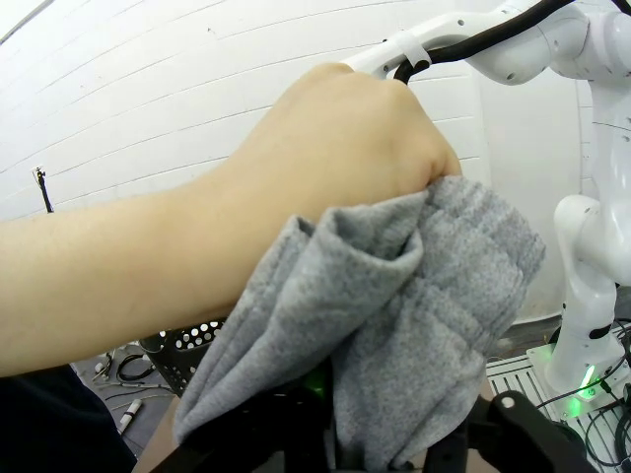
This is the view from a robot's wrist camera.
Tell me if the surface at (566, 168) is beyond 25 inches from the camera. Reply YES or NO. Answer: YES.
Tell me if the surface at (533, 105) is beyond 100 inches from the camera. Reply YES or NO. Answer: NO.
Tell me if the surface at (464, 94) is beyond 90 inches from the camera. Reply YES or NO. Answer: NO.
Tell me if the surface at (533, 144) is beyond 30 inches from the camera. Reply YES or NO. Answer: YES.
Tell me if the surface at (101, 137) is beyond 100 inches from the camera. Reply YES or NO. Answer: NO.
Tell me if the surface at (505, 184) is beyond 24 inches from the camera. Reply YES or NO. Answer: YES.
